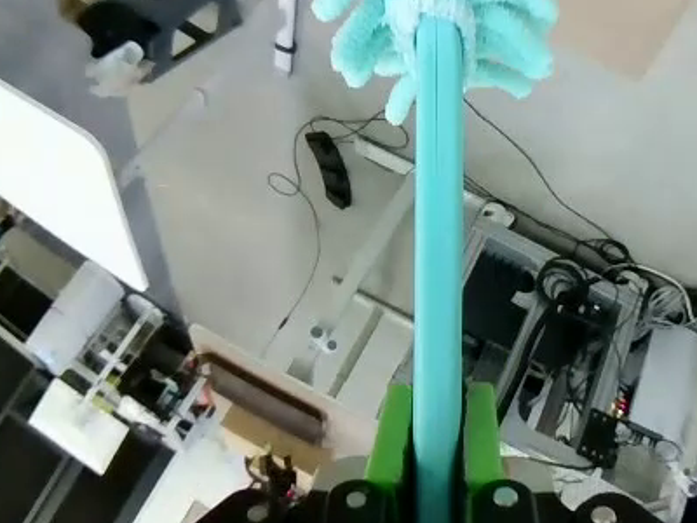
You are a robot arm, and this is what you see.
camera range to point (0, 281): 6.3 metres
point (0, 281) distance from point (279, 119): 5.5 metres
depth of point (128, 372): 4.8 metres
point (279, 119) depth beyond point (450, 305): 2.2 metres
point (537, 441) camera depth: 1.6 metres
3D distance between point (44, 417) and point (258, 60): 3.7 metres
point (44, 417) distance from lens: 4.5 metres
